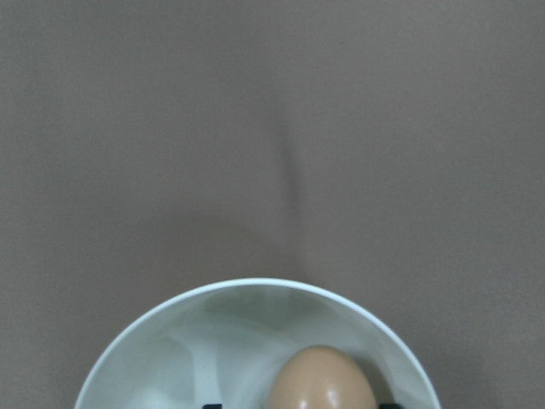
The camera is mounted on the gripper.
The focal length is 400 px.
proximity winner the spot at <463, 278> vs the egg @ <321, 379>:
the egg @ <321, 379>
the spot at <400, 229> distance to camera:
17 cm
the spot at <163, 388> depth estimate:
16 cm
viewer distance to the spot at <234, 192>:
17 cm
